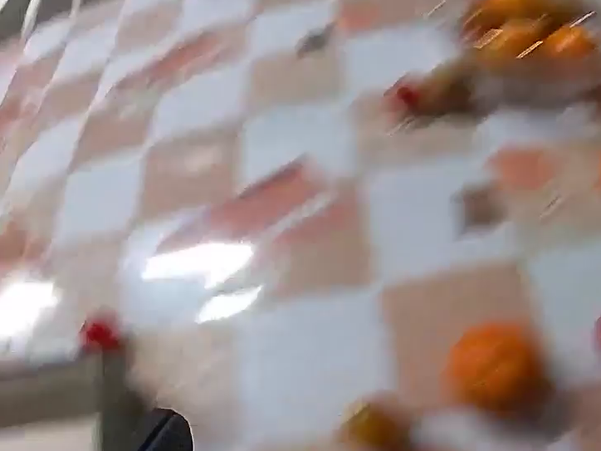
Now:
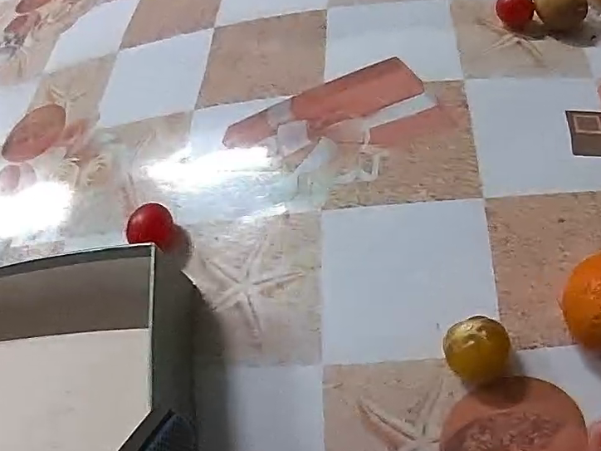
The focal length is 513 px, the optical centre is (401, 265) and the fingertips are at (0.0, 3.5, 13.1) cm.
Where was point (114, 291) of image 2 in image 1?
[71, 392]
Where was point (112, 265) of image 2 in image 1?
[67, 371]
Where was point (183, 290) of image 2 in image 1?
[126, 390]
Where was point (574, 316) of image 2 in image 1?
[462, 385]
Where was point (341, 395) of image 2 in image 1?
out of view
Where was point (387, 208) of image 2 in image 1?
[295, 302]
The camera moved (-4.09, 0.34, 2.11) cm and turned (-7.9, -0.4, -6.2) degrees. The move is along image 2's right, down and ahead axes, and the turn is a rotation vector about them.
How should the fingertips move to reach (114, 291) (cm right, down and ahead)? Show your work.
In image 1: (71, 392)
Lens distortion: too large to triangulate
Depth ≈ 19.1 cm
Right of the camera ≈ -12.1 cm
Down from the camera ≈ 1.1 cm
Offset = (right, down, depth) − fingertips = (-12.1, 1.1, 19.1) − (0.0, 3.5, 13.1) = (-12.1, -2.4, 6.0) cm
Is that point where the fingertips would close? no
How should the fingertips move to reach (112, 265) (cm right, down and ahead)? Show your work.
In image 1: (67, 371)
Lens distortion: too large to triangulate
Depth ≈ 17.4 cm
Right of the camera ≈ -11.1 cm
Down from the camera ≈ 0.0 cm
Offset = (right, down, depth) − fingertips = (-11.1, 0.0, 17.4) − (0.0, 3.5, 13.1) = (-11.1, -3.5, 4.3) cm
Is that point where the fingertips would close? no
